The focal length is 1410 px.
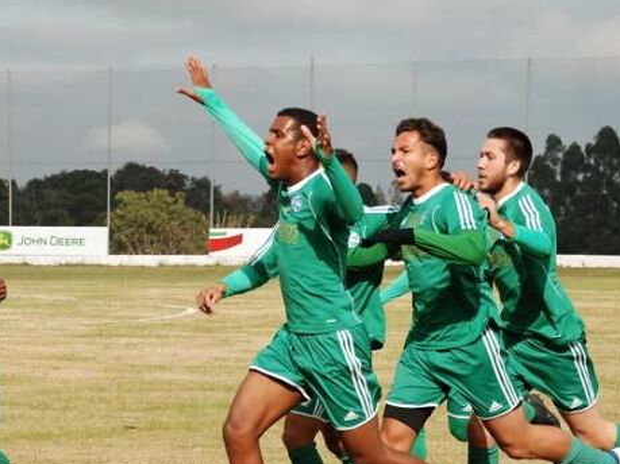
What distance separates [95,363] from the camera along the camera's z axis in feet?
64.9

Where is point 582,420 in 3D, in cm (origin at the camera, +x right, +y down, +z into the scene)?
(170, 118, 882)

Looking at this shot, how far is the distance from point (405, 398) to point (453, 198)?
45.5 inches

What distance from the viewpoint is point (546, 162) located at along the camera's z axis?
57.1 meters

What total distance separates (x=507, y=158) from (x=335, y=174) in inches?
77.6

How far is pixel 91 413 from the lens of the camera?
580 inches

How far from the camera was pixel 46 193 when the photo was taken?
59.6 m

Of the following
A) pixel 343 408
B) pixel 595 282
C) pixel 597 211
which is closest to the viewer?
pixel 343 408

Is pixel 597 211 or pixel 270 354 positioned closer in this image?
pixel 270 354

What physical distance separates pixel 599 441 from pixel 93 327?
18.1 meters

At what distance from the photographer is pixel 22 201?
59134mm

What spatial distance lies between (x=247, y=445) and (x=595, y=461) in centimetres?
220

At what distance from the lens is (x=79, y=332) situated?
24783mm

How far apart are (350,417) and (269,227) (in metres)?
50.7

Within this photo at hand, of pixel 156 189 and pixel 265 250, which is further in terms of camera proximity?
pixel 156 189

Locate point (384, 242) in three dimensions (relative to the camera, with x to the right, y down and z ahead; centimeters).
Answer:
(38, 5, 731)

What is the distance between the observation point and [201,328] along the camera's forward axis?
2599 cm

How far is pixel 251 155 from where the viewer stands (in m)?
8.17

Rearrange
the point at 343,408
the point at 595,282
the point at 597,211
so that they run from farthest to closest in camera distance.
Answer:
1. the point at 597,211
2. the point at 595,282
3. the point at 343,408

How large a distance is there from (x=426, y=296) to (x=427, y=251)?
70cm

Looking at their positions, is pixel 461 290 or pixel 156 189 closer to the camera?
pixel 461 290

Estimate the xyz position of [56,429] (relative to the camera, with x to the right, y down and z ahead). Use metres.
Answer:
(-2.46, 1.92, 13.58)

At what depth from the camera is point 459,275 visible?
7.81m
